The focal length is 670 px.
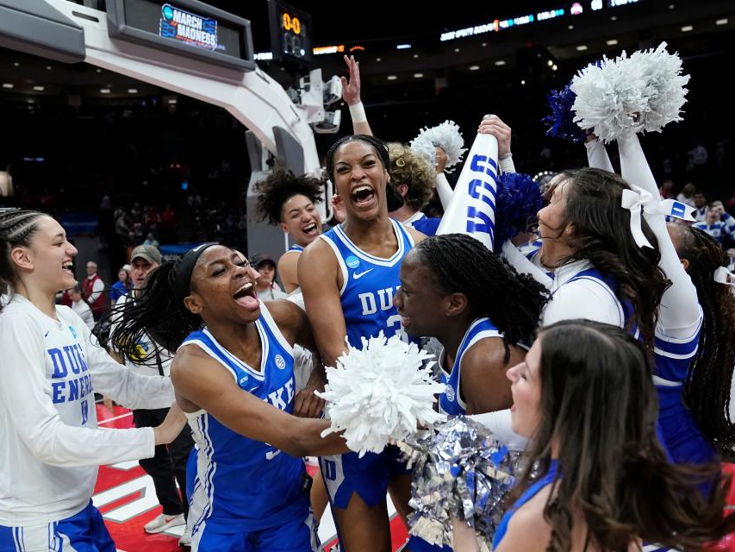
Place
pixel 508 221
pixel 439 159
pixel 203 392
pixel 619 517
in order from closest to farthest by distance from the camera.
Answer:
pixel 619 517
pixel 203 392
pixel 508 221
pixel 439 159

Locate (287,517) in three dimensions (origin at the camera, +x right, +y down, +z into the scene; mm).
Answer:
(-265, 797, 2214)

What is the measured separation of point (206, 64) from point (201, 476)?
4.89m

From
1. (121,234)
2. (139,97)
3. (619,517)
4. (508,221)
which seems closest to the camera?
(619,517)

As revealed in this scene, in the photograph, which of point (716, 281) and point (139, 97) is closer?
point (716, 281)

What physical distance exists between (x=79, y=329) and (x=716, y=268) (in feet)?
7.76

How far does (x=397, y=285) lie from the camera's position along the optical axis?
2484 millimetres

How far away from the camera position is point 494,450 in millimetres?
1497

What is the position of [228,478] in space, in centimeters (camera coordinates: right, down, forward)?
(-45, 66, 219)

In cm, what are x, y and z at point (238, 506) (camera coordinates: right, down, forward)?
(-42, 75, 217)

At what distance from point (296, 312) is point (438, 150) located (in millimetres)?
1448

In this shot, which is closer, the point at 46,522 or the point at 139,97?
the point at 46,522

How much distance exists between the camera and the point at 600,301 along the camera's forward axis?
1732 millimetres

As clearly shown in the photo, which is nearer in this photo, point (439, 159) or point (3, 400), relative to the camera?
point (3, 400)

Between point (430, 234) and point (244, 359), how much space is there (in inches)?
55.3

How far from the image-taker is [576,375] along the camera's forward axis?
121 centimetres

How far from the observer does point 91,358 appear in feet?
8.53

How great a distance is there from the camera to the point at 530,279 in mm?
1934

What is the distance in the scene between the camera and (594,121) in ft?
7.21

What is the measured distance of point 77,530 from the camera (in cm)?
220

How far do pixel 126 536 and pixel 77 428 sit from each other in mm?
2159

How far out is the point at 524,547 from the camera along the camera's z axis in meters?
1.20

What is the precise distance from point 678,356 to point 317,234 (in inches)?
102
